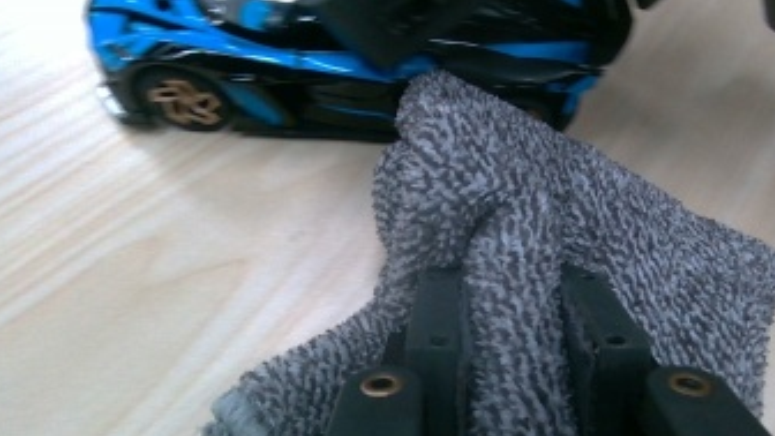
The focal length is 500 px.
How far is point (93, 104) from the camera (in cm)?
14.3
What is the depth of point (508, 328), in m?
0.085
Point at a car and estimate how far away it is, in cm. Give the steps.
Position in the image: (215, 63)
Endpoints: (100, 69), (603, 69)
Apparent span = 603 - 100 = 503 px
True span ≈ 13.0 cm
Depth = focal length × true span / apparent span = 500 × 13.0 / 503 = 12.9 cm
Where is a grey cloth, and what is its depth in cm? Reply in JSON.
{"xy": [503, 201], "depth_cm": 9.8}
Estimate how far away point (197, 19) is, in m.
0.132
